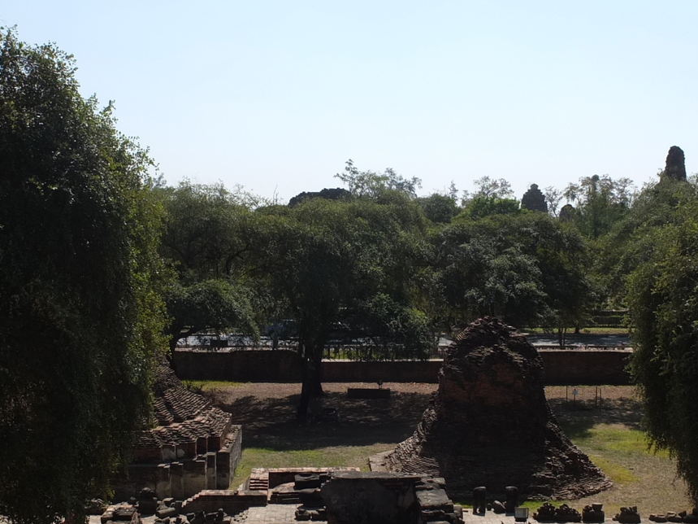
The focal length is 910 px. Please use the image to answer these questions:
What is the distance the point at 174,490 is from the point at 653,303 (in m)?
10.2

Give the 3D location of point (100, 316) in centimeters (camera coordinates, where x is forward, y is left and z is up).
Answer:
(957, 263, -58)

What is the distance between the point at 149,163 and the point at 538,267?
2193cm

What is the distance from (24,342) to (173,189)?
73.2 feet

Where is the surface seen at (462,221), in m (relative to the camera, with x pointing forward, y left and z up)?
(36.50, -4.56, 1.59)

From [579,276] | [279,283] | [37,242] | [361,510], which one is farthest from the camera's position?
[579,276]

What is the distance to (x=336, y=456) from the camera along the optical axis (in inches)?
871

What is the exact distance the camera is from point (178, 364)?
34026 mm

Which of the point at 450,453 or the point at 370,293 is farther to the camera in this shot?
the point at 370,293

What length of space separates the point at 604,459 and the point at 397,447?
5217mm

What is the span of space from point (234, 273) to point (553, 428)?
1376 centimetres

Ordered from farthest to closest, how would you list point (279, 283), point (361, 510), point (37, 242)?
point (279, 283)
point (361, 510)
point (37, 242)

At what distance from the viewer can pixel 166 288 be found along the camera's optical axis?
12.9m

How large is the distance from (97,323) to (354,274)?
17.4 meters

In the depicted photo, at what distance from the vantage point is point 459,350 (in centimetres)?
2025

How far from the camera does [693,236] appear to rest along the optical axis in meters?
13.9

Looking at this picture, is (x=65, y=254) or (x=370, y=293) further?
(x=370, y=293)

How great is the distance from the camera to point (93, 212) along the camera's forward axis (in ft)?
30.3

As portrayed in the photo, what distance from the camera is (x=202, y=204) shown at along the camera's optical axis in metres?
29.6

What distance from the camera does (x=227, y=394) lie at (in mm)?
30740

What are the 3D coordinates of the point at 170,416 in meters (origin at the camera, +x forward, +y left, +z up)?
(19.26, 3.83, -3.31)

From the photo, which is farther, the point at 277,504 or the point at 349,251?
the point at 349,251

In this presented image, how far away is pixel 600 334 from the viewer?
157 feet
